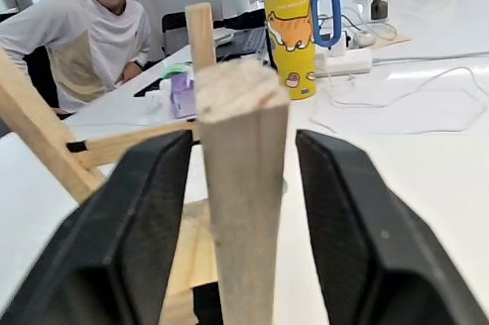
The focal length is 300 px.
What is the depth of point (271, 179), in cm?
9.3
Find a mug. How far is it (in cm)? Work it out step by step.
Position in the image: (291, 4)
Edges: (271, 43), (340, 34)
Apparent size = √((340 - 271)² + (43 - 34)²) = 70 px
True size ≈ 12.9 cm
Distance from the camera = focal length · true size / apparent size = 300 · 12.9 / 70 = 55.3 cm
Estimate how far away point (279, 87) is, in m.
0.090
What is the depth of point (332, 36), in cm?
56.3
